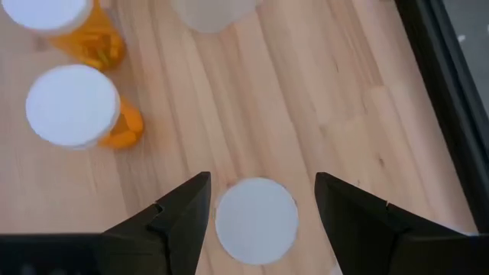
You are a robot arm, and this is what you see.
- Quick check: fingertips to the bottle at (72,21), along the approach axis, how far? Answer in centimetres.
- 5.7 cm
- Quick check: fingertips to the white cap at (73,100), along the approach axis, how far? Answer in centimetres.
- 3.4 cm
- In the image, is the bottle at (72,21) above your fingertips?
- Yes
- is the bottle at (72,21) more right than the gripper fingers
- No
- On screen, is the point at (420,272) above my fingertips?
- No
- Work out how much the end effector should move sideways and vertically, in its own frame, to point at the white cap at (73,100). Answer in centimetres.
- Left: 10.1 cm / up: 2.9 cm
